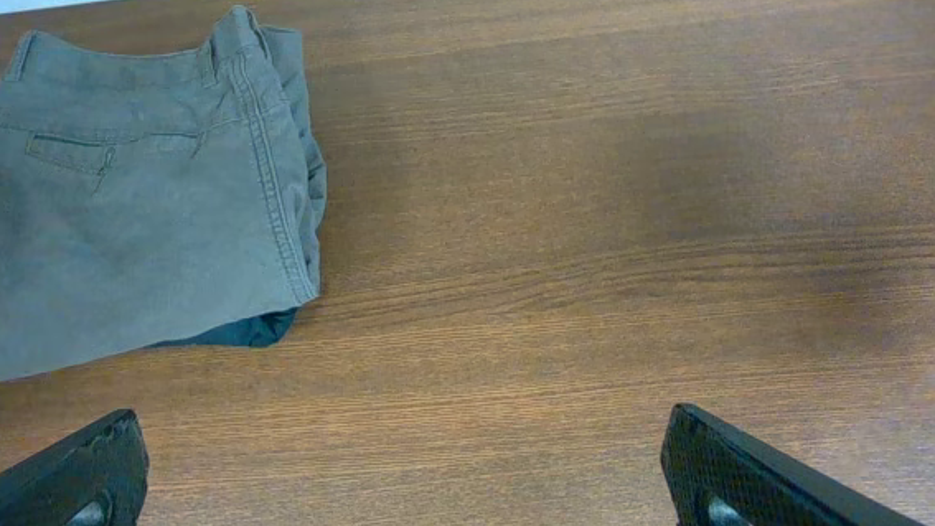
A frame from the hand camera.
**Question:** How far must I translate sideways so my jaws align with the grey cloth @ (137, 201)?
**Answer:** 0.181 metres left

**Question:** From the fingertips, how far forward (along the gripper axis) is the grey cloth?
**Answer:** 0.261 metres

